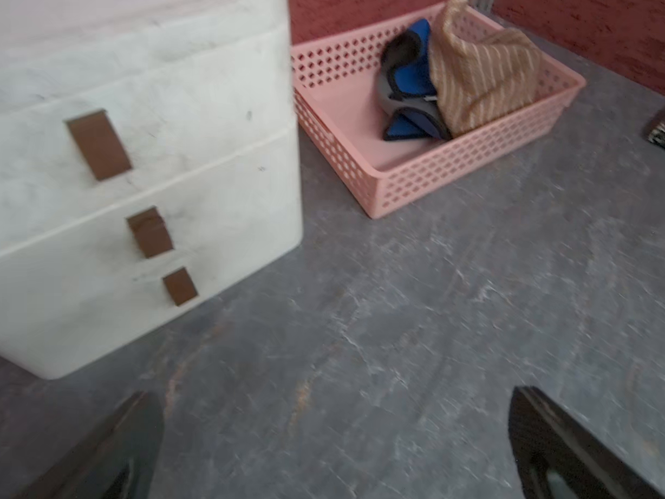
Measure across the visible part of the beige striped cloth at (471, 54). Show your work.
Actual size ≈ 13.7 cm
Edges: (430, 74), (521, 32)
Size in pixels = √((521 − 430)² + (74 − 32)²) = 100 px
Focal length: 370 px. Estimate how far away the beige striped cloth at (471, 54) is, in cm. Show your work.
Depth = focal length × actual size / size in pixels = 370 × 13.7 / 100 = 50.7 cm
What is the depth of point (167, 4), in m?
0.199
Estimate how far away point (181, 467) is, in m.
0.278
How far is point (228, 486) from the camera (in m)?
0.272
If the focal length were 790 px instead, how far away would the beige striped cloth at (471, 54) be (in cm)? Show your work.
Depth = focal length × actual size / size in pixels = 790 × 13.7 / 100 = 108.2 cm
